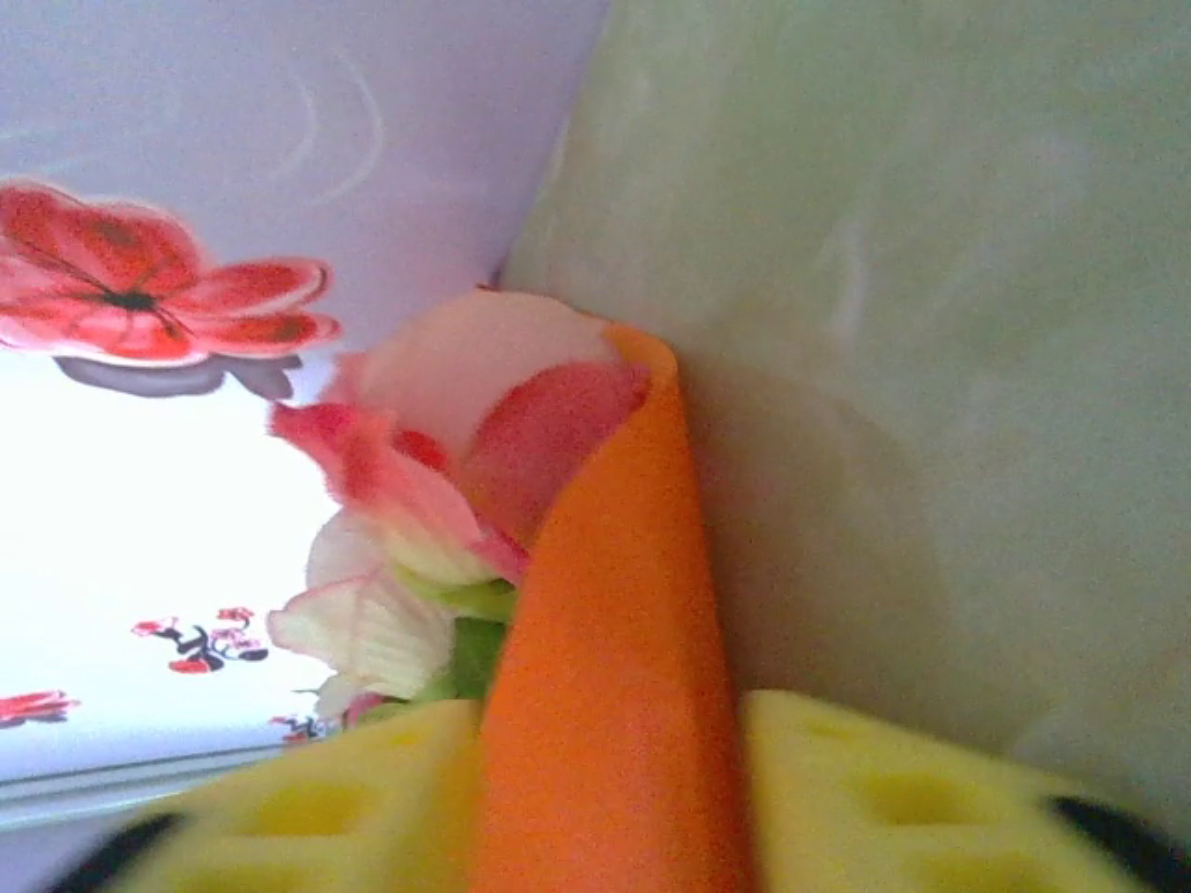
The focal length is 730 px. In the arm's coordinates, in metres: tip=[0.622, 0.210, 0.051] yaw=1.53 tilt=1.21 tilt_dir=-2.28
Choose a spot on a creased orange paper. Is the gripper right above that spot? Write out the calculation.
Creased orange paper: pixel (615, 795)
Where the gripper would land: (620, 730)
Error right in the image ≈ 0.000 m
Error up in the image ≈ -0.008 m
Image right, in the arm's axes = (cos(yaw), sin(yaw)) = (cos(1.53), sin(1.53)) = (0.041, 0.999)
Image up, in the arm's axes = (-sin(yaw), cos(yaw)) = (-0.999, 0.041)
Move = error right × image right + error up × image up = 0.000 × (0.041, 0.999) + (-0.008) × (-0.999, 0.041) = (0.008, 0.000) m
New position = tip + move = (0.622, 0.210) + (0.008, 0.000) = (0.630, 0.210) m
Distance to move = √(0.008² + 0.000²) = 0.008 m
Lined up (within 0.02 m)? 0.008 < 0.02, so yes
